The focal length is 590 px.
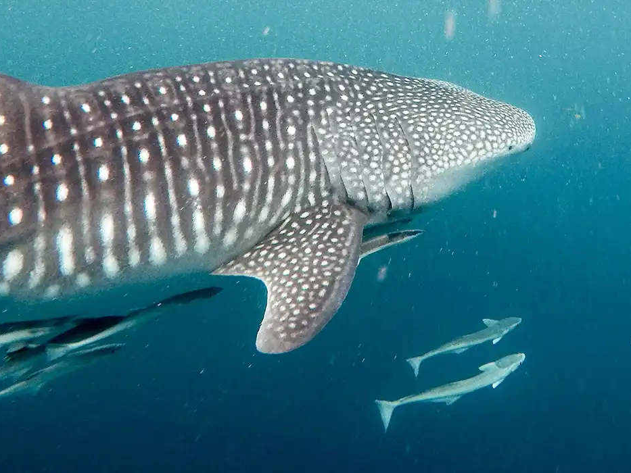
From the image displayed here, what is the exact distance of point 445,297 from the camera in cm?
1486

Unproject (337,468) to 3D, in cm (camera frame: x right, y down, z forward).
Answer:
(54, 525, 1332)

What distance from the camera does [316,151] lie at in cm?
444

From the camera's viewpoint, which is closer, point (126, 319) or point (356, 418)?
point (126, 319)

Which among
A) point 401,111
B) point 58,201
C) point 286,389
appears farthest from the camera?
point 286,389

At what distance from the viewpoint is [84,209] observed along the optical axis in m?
3.85

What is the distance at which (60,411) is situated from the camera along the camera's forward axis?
13.7m

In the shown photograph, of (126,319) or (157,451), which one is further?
(157,451)

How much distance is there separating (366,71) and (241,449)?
10.3 m

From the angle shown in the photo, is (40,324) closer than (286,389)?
Yes

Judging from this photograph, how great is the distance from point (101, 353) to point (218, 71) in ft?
8.40

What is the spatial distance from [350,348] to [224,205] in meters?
9.19

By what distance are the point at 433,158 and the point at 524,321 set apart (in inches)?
538

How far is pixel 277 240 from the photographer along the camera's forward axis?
431 cm

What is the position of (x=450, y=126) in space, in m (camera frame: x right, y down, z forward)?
(1.14, -0.92, 4.78)

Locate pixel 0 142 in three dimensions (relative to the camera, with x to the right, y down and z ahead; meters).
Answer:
(-1.80, -0.55, 3.72)

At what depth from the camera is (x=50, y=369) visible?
5455 millimetres

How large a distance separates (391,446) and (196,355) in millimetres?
4960

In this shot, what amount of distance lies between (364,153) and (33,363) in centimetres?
301

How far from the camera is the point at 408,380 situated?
1345 cm

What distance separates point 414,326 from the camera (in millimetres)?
14028

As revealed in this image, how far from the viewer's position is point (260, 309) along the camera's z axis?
9.65 m

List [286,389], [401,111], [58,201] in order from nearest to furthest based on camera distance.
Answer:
[58,201] < [401,111] < [286,389]
